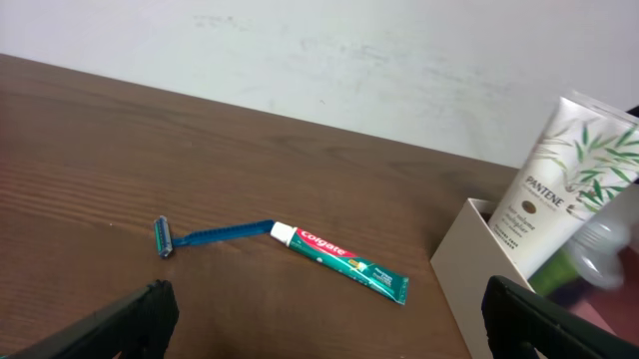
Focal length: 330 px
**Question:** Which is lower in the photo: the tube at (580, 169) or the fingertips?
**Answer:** the fingertips

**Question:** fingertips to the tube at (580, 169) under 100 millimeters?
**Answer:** no

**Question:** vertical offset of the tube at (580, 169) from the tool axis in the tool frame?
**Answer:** 23 millimeters down

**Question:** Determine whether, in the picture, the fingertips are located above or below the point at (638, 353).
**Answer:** above

